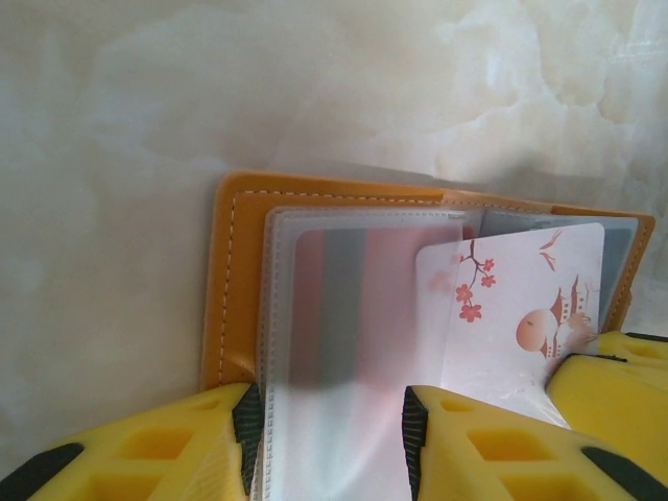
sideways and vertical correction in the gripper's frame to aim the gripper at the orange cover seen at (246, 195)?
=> Left 0.016 m and up 0.048 m
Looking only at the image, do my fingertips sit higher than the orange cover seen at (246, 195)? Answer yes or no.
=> No
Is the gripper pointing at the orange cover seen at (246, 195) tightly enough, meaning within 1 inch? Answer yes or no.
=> No
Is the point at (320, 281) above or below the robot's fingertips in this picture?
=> Above
